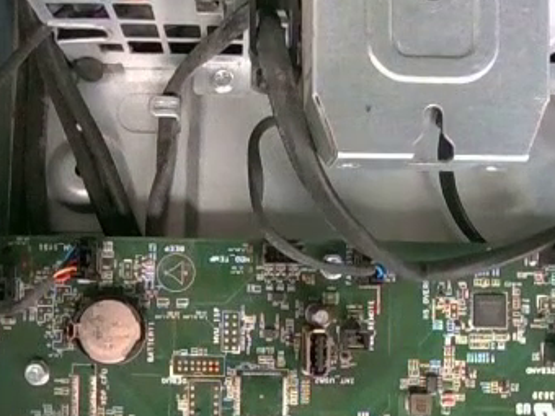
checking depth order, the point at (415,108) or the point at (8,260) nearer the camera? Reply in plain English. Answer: The point at (415,108), by the look of it.
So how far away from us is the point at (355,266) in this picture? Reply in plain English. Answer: It's about 20.9 cm away.
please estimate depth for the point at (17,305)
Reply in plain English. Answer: Somewhere near 18.7 cm.
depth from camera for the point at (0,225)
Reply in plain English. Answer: Maybe 21.0 cm.
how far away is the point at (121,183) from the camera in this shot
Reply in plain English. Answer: About 22.3 cm from the camera.
